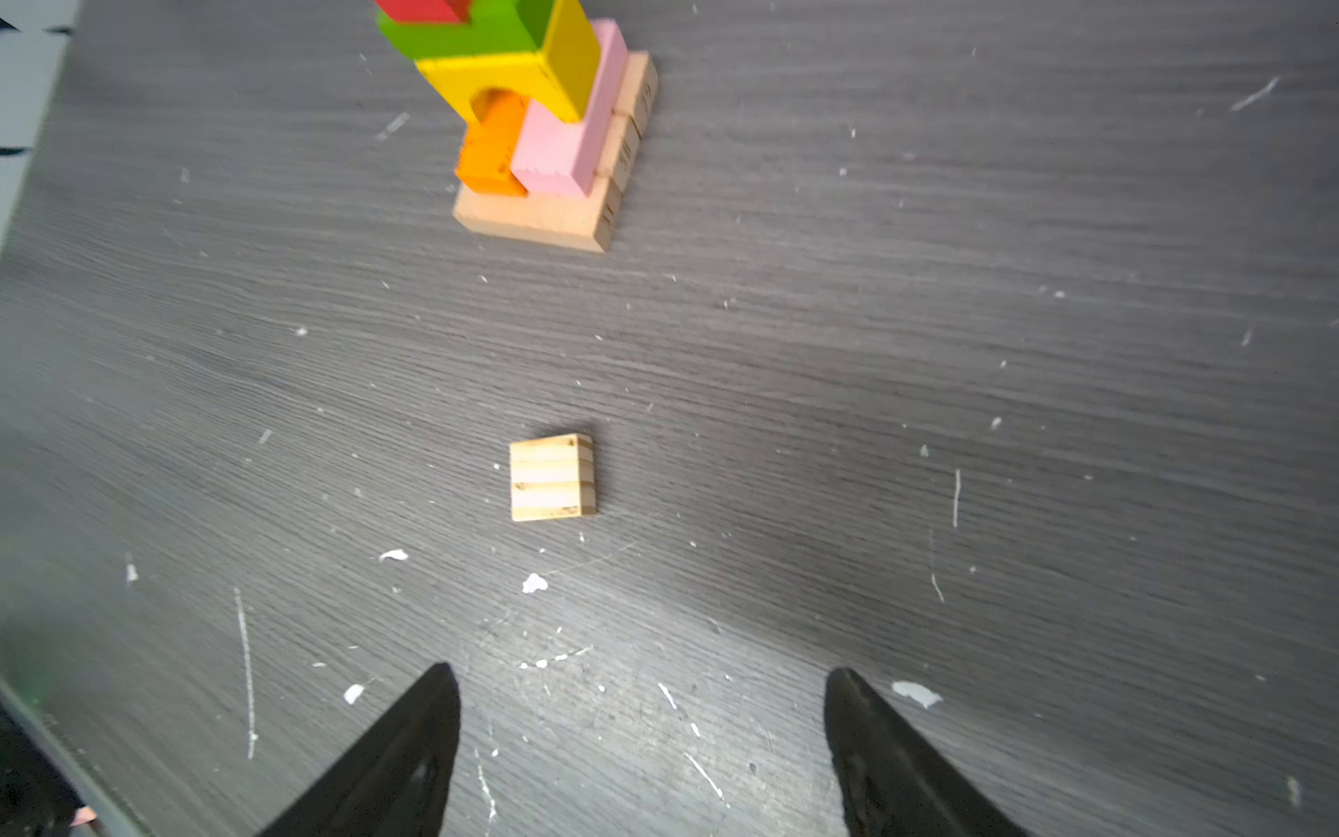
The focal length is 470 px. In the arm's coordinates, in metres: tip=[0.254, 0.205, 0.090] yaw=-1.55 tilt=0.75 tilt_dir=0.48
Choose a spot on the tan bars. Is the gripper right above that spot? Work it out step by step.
Tan bars: at (629, 155)
Where the gripper would land: (720, 616)
Offset right in the image ≈ -0.029 m
Offset up in the image ≈ 0.172 m
Image right, in the arm's axes = (cos(yaw), sin(yaw)) = (cos(-1.55), sin(-1.55)) = (0.021, -1.000)
Image up, in the arm's axes = (-sin(yaw), cos(yaw)) = (1.000, 0.021)
Move = offset right * image right + offset up * image up = -0.029 * (0.021, -1.000) + 0.172 * (1.000, 0.021) = (0.171, 0.033) m
Target = tip + move = (0.254, 0.205) + (0.171, 0.033) = (0.425, 0.238) m
Distance to move = sqrt(0.171^2 + 0.033^2) = 0.174 m
Lined up (within 0.02 m)? 0.174 >= 0.02, so no
